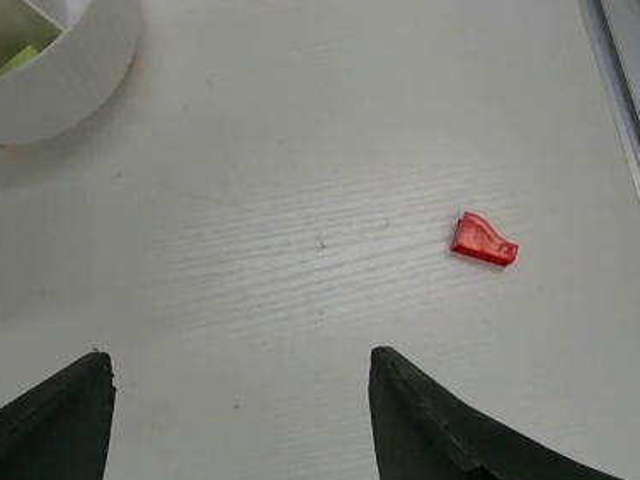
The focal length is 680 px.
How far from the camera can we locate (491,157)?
39.2 cm

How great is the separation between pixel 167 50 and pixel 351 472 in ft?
0.862

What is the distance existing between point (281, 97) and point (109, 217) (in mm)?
120

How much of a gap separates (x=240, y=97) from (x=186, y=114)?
33mm

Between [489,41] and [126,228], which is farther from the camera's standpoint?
[489,41]

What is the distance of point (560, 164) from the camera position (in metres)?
0.393

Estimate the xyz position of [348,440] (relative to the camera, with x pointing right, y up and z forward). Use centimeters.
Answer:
(1.5, -10.6, 35.3)

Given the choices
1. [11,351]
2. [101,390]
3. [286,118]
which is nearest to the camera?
[101,390]

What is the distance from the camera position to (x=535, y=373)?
1.199 ft

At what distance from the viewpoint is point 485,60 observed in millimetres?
406

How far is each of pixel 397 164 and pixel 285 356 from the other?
12.6cm

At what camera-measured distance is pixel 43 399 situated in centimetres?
10.7

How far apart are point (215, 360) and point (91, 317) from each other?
0.240 feet

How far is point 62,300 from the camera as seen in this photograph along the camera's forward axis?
0.363m

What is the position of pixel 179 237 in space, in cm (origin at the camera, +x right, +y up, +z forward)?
(-7.9, 0.1, 37.4)

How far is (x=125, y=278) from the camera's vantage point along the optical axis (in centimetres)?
36.7

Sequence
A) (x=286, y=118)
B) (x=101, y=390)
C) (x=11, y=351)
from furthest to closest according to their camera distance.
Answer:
(x=286, y=118) > (x=11, y=351) > (x=101, y=390)

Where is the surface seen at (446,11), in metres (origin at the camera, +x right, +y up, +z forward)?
(0.074, 0.135, 0.412)

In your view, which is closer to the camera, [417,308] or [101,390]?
[101,390]

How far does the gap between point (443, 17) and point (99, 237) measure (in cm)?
23.8

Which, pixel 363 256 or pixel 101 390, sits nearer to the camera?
pixel 101 390

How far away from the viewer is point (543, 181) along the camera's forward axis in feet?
1.281

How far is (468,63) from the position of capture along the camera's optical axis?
15.94 inches
